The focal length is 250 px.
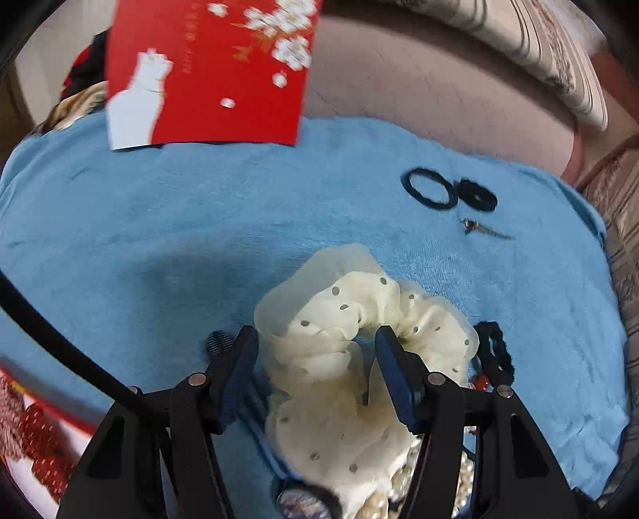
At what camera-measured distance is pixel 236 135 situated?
0.678 feet

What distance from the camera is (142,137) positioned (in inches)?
7.45

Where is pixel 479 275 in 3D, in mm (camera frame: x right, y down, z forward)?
(135, 7, 173)

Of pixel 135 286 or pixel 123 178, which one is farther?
pixel 123 178

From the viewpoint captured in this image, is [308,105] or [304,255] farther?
[308,105]

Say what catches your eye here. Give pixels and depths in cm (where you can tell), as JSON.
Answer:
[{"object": "cream dotted scrunchie", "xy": [340, 339], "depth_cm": 10.6}, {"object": "red-rimmed tray", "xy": [32, 439]}, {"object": "blue cloth", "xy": [160, 240], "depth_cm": 14.8}, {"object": "metal hair clip", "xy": [483, 230], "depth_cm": 19.9}]

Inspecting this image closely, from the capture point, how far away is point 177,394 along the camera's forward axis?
6.3 cm

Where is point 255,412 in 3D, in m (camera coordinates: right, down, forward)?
(-0.033, 0.077, 0.112)

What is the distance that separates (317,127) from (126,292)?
0.253m

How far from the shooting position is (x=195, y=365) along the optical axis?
122mm

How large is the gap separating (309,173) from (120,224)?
0.170m

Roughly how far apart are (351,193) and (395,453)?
0.605ft

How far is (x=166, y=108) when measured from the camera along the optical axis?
0.570 feet

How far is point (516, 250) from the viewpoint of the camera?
0.648 feet

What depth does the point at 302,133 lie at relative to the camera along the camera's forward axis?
23.9 centimetres

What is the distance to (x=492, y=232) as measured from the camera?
0.201m

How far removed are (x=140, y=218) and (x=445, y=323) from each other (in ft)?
0.746

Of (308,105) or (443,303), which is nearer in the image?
(443,303)
